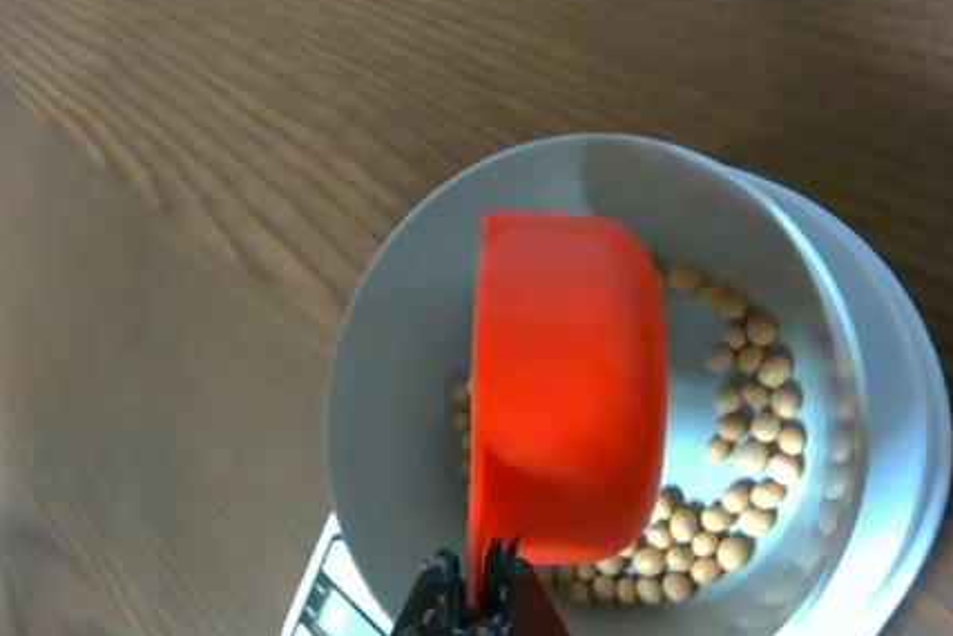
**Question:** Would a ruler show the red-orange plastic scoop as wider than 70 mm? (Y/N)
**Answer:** N

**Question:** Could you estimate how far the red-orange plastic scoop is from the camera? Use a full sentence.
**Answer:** From the viewpoint of this photo, the red-orange plastic scoop is 110 mm away.

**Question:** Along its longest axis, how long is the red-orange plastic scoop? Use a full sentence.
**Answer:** Measured end to end, the red-orange plastic scoop is approximately 55 mm.

